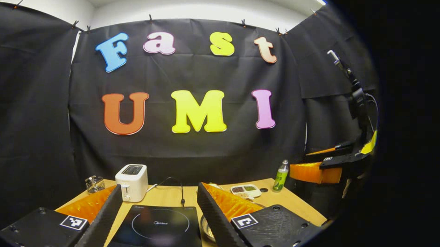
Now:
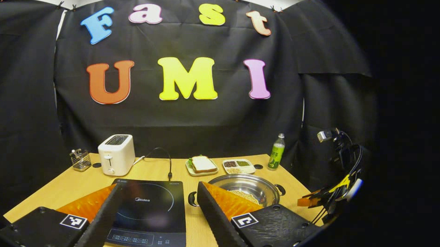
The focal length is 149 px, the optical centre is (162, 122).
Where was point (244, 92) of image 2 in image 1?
[251, 122]
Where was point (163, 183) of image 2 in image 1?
[177, 209]
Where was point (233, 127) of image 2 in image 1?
[240, 156]
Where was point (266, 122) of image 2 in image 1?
[271, 148]
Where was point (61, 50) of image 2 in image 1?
[76, 75]
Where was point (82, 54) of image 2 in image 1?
[97, 82]
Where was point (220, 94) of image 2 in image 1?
[228, 126]
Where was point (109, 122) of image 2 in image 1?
[123, 152]
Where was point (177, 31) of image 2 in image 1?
[189, 63]
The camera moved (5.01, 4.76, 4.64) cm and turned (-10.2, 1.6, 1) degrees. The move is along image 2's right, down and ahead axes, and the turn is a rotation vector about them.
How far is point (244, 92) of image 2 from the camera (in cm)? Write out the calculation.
In image 1: (251, 122)
Lens distortion: too large to triangulate
Estimated depth ≈ 77.5 cm
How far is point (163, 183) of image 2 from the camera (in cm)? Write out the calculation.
In image 1: (177, 209)
Lens distortion: too large to triangulate
Estimated depth ≈ 47.4 cm
